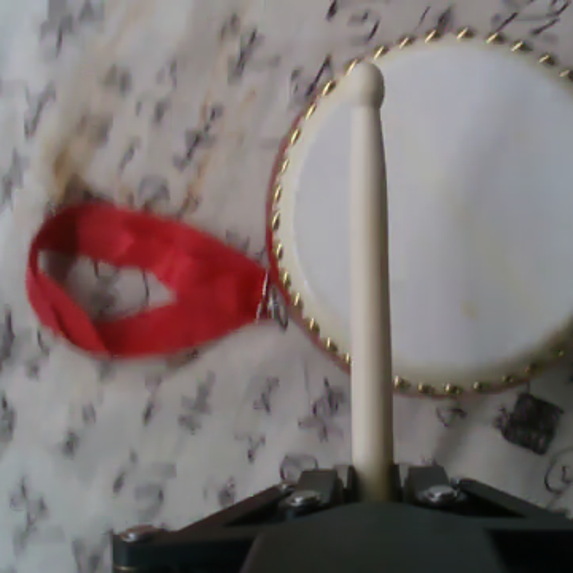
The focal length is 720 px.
- Please give distance of the cloth at 64,101 from the ribbon at 105,233.
Options: 3.3 inches | 1.5 inches
- 3.3 inches
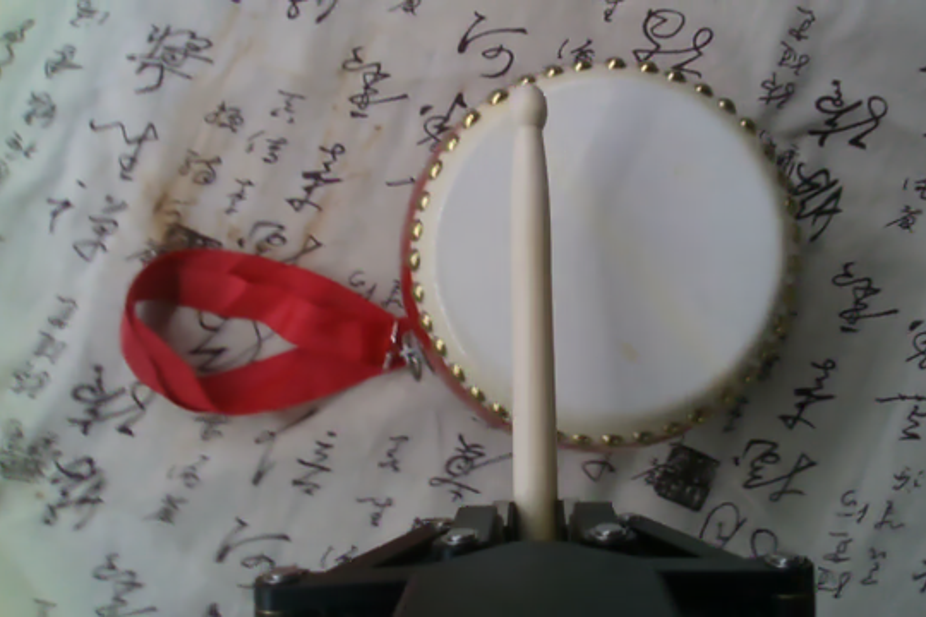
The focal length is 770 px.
- Please give distance of the ribbon at 232,283 from the cloth at 218,122.
Options: 1.7 inches | 3.6 inches
- 3.6 inches
